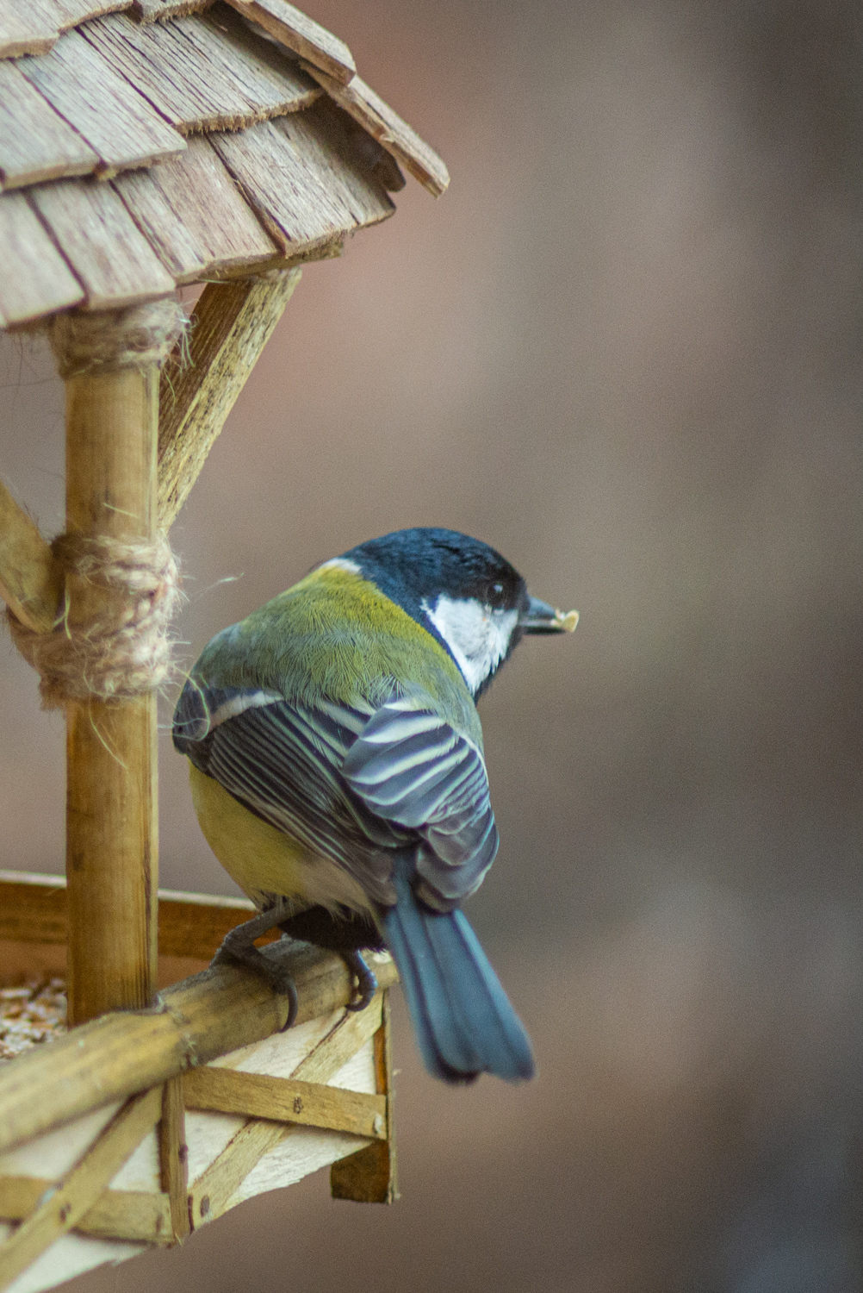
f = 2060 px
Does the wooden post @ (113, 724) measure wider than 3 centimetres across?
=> no
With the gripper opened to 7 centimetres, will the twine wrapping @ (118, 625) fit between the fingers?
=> yes
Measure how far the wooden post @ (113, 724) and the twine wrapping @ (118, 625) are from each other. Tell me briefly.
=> The straight-line distance between the wooden post @ (113, 724) and the twine wrapping @ (118, 625) is 1.9 centimetres.
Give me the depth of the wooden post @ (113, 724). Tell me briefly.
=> The estimated depth of the wooden post @ (113, 724) from the camera is 38.0 centimetres.
